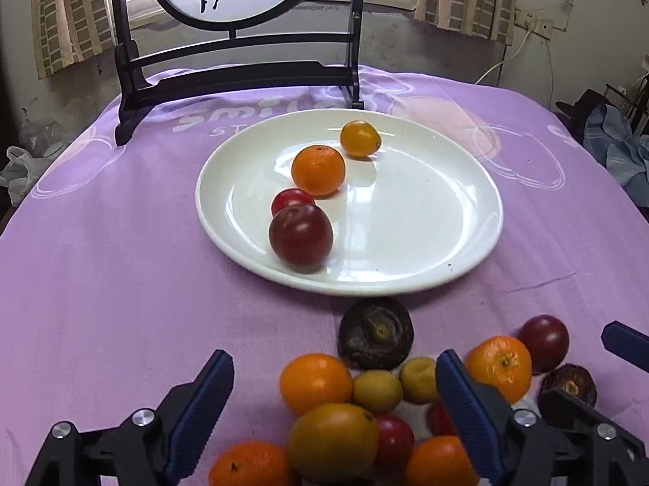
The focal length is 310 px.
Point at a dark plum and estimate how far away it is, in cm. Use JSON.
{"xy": [300, 235], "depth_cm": 18.5}
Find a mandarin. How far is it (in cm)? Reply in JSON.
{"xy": [318, 170], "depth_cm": 23.9}
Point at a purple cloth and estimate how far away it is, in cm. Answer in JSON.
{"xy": [84, 270], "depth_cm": 20.2}
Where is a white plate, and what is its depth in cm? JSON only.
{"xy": [440, 245], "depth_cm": 23.2}
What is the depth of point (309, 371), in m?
0.15
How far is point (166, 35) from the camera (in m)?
0.69
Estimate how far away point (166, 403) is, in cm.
7.9
